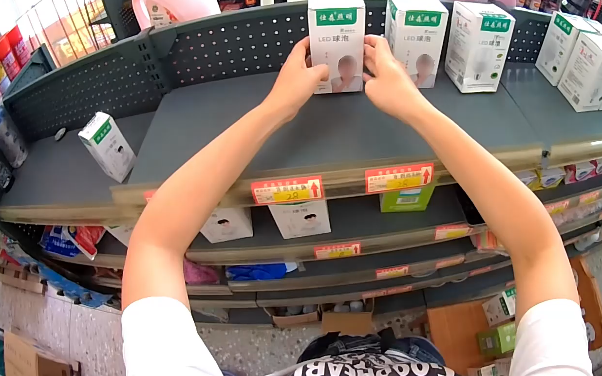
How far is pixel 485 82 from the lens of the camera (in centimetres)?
43.3

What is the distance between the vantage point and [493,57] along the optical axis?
0.391 metres

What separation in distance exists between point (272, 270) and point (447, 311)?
0.676 meters

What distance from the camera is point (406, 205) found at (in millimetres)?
597

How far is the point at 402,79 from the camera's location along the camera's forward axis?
338mm

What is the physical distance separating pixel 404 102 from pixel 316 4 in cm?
19.2

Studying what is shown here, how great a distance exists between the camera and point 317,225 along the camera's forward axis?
574 millimetres

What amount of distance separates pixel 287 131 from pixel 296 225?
0.186m

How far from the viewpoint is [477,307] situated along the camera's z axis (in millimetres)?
976

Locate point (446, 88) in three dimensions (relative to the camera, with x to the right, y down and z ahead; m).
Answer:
(0.265, -0.185, 0.485)

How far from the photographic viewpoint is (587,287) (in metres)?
0.529

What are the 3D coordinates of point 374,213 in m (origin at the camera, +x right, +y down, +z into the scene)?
(0.158, 0.056, 0.632)

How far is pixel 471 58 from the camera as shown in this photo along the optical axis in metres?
0.400

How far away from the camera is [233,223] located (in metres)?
0.581

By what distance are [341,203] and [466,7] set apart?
449 millimetres

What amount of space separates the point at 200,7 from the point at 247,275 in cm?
69.5

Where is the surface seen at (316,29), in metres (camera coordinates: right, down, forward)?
(0.015, -0.223, 0.384)
